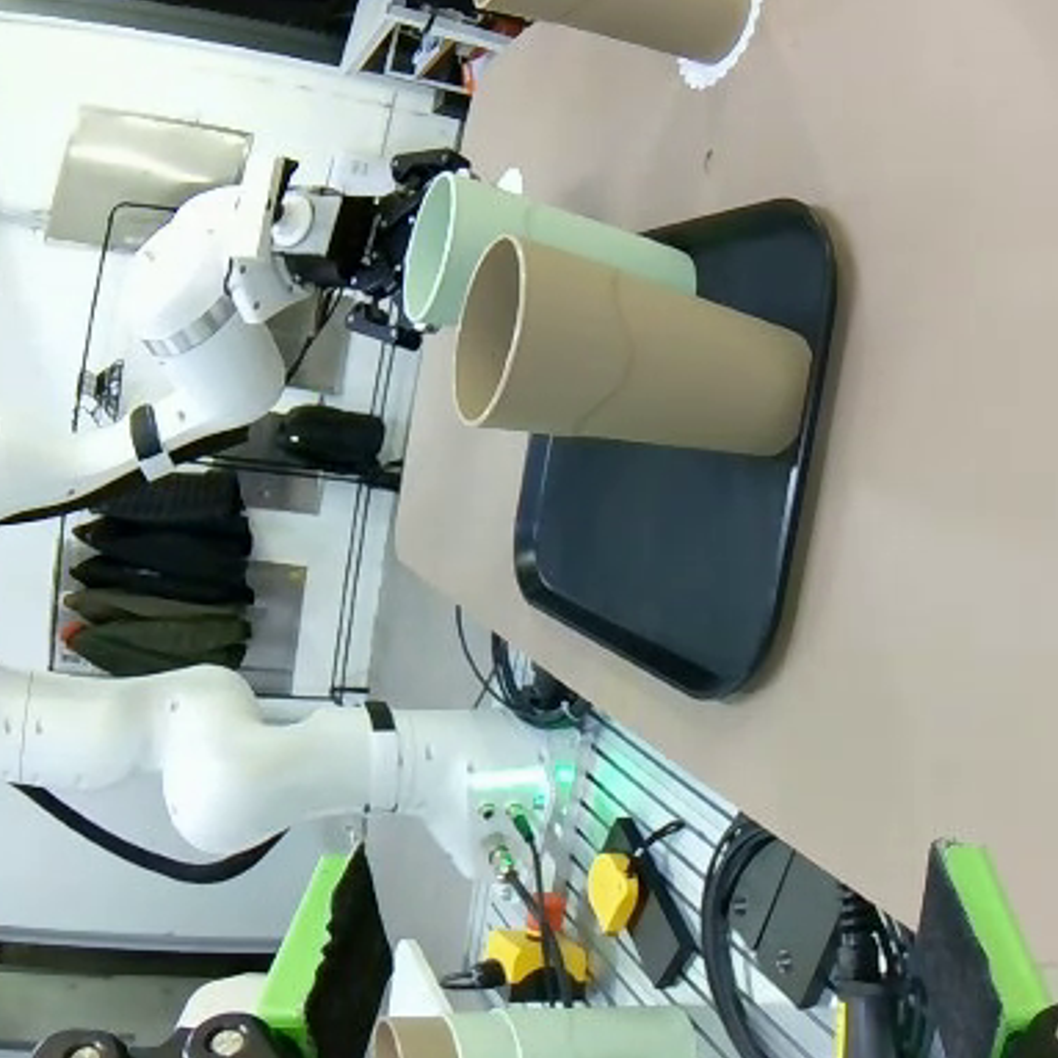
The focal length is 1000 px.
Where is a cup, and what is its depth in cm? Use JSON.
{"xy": [575, 346], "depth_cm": 40.2}
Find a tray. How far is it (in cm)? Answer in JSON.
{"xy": [656, 548], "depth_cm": 59.7}
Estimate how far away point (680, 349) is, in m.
0.43
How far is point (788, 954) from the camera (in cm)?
66.2
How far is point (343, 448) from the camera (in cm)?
386.3
